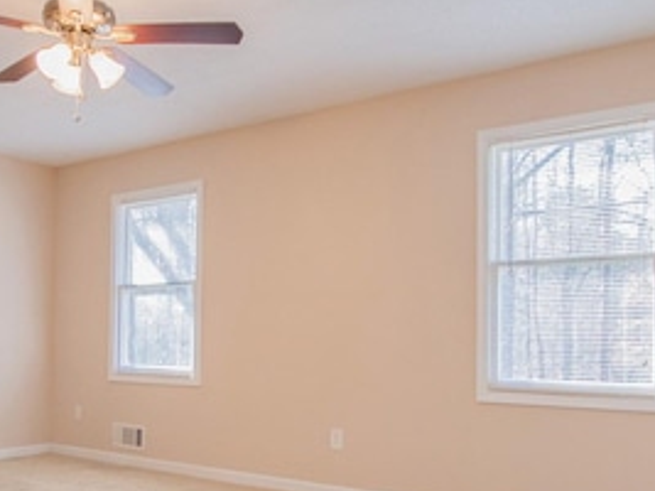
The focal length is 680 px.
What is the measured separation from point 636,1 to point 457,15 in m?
0.79

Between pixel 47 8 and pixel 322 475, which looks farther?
pixel 322 475

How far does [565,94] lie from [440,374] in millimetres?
1723

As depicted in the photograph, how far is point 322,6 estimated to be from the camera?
3484 millimetres

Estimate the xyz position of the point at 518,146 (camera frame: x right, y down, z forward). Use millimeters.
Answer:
(1054, -540, 4354)

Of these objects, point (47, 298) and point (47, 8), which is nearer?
point (47, 8)

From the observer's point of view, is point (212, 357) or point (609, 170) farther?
point (212, 357)

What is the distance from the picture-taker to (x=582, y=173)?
4212 millimetres

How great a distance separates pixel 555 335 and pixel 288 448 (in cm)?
188

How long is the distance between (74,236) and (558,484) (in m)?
4.39

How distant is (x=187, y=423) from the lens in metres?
5.14

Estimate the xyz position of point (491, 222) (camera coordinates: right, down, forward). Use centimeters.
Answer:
(92, -10, 433)

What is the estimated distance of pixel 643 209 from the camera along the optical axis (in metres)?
4.02

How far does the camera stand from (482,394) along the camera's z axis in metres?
4.19

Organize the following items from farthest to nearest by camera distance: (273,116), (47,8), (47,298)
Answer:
(47,298) → (273,116) → (47,8)

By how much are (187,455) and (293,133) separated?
2.57 meters

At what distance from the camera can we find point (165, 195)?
555 cm

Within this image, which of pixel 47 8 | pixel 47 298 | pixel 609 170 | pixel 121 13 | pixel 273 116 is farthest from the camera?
pixel 47 298

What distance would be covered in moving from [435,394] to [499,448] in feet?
1.56

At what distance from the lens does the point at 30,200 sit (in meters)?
5.94

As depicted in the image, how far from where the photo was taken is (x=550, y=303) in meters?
4.15

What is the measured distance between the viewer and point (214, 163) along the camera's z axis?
5.35 meters

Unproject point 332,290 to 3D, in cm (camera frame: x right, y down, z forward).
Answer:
(0, 33, 474)
